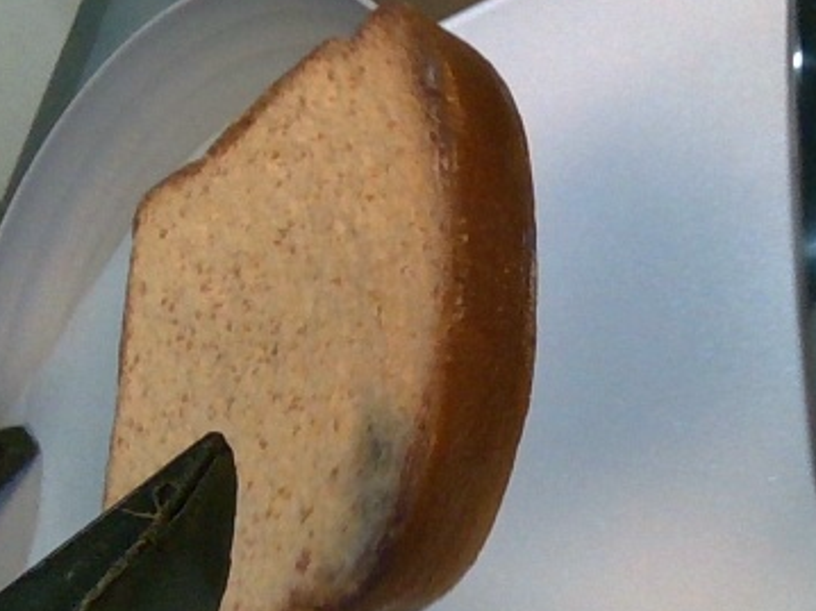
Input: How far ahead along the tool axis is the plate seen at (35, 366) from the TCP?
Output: 148 millimeters.
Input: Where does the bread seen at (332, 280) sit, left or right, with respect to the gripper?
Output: Left.
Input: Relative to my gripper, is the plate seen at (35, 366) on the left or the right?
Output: Left.
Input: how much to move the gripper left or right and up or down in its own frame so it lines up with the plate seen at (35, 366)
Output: Left: 161 millimeters, down: 95 millimeters.
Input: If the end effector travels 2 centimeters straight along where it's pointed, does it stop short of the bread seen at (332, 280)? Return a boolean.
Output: True
